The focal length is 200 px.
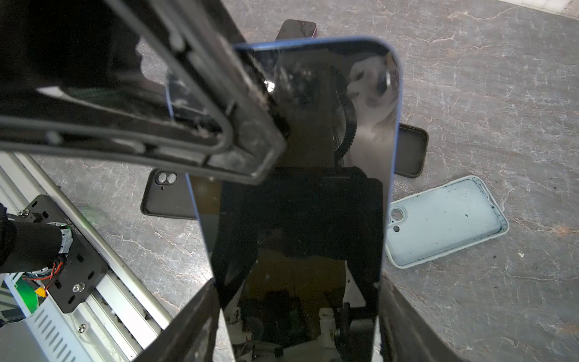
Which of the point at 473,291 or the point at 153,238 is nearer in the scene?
the point at 473,291

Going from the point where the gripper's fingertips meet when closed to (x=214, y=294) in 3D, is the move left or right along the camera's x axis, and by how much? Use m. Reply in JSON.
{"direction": "left", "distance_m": 0.035}

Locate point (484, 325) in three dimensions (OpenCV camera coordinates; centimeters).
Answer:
(20.9, 16.0, 22.9)

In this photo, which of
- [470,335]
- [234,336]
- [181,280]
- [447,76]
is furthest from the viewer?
[447,76]

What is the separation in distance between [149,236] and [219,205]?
31.7cm

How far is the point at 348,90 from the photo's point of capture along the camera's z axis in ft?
0.218

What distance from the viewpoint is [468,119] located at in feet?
1.012

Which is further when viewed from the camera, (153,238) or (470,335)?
(153,238)

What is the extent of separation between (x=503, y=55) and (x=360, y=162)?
0.447 m

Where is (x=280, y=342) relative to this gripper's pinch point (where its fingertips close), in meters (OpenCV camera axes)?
(-0.007, 0.028, 0.007)

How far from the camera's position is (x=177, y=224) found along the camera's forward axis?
315 mm

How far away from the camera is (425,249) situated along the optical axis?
0.259 metres

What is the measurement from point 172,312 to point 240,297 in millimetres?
262

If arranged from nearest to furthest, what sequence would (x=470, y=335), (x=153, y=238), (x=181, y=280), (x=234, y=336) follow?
(x=234, y=336), (x=470, y=335), (x=181, y=280), (x=153, y=238)

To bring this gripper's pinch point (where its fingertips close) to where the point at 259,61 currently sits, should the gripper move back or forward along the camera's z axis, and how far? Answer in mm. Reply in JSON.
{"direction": "back", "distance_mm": 29}

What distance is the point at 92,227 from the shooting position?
0.330 metres

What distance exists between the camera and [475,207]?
0.877 ft

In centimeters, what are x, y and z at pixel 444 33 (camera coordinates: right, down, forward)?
(26.2, -23.5, 36.6)

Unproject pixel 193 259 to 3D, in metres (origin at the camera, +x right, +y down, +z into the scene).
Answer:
(-0.149, 0.116, 0.294)

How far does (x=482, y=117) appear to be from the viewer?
1.007 ft

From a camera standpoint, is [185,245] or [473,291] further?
[185,245]

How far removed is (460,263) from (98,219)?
1.745 feet

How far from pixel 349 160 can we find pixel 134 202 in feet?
1.285

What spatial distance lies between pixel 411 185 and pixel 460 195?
2.39 inches

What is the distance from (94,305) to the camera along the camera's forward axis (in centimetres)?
29.0

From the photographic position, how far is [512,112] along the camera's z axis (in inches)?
11.93

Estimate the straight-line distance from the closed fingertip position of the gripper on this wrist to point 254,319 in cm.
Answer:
2.4
